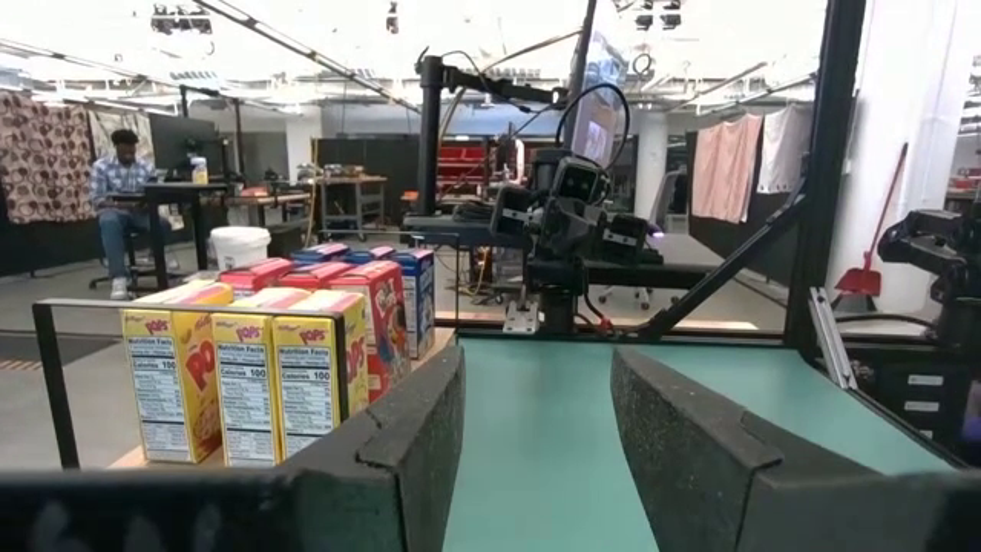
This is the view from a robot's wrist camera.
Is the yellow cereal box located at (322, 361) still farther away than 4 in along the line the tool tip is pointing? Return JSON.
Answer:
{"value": true}
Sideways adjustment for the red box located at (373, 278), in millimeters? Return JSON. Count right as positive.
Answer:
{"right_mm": -122}
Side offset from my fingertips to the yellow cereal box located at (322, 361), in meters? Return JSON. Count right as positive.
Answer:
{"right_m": -0.126}
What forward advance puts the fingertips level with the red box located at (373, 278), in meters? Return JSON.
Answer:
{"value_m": 0.328}
